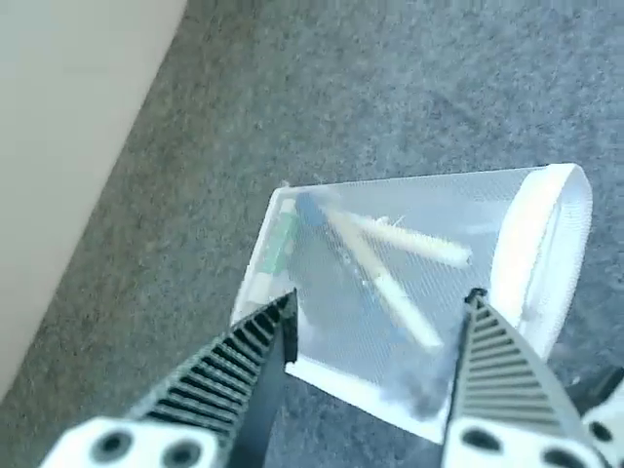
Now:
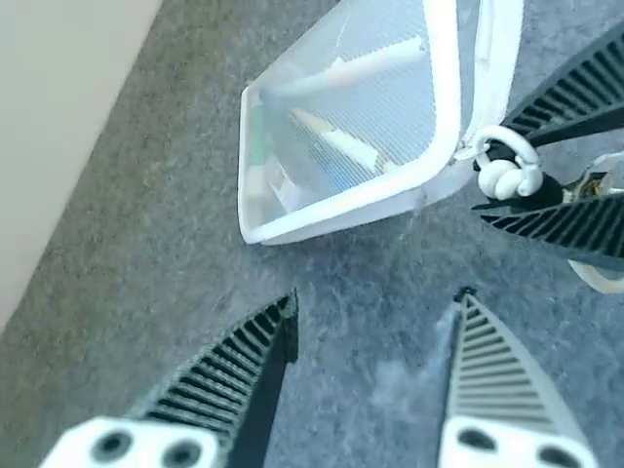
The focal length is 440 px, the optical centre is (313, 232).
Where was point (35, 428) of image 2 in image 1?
out of view
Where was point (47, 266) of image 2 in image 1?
[42, 344]
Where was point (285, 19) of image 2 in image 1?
[270, 110]
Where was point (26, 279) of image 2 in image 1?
[21, 356]
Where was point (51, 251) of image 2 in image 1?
[45, 328]
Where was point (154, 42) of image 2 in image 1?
[144, 124]
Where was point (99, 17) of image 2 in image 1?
[90, 103]
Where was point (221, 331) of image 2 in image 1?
hidden
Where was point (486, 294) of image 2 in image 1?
hidden
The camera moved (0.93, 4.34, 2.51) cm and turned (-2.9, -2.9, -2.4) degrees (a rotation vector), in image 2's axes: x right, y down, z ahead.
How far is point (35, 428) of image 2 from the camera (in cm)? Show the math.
In image 1: out of view, so can't triangulate
Estimated depth ≈ 38.8 cm
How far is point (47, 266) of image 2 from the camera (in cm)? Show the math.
In image 1: (42, 344)
Lens distortion: small
Without the rotation = (42, 344) rotated by (2.9, 2.9, 2.4) degrees = (71, 307)
Disparity in y = 307 - 266 = 41 px
Pixels from centre = 307 - 232 = 75 px
Depth = (focal length · move down - pixels from centre · move ahead) / disparity = (440 · 4.34 - 75 · 2.51) / 41 = (1909.6 - 188.25) / 41 = 1721.35 / 41 = 42.0 cm
